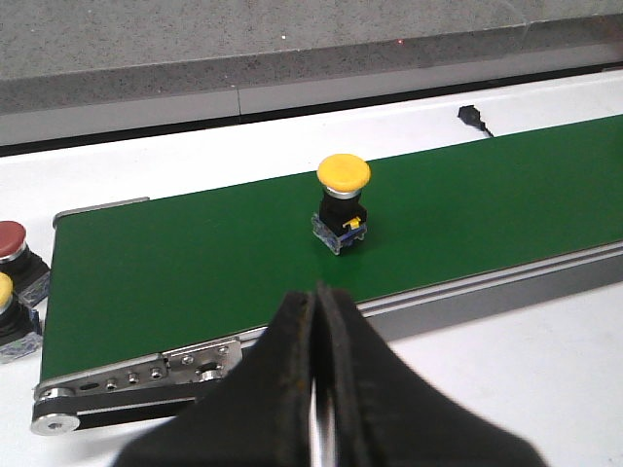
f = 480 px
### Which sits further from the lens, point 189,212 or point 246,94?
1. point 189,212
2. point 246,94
2

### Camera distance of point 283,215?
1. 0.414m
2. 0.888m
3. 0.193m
1

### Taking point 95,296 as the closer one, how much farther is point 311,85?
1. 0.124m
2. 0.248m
2

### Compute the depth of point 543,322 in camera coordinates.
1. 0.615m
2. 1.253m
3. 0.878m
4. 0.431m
4

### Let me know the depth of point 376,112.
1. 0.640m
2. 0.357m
1

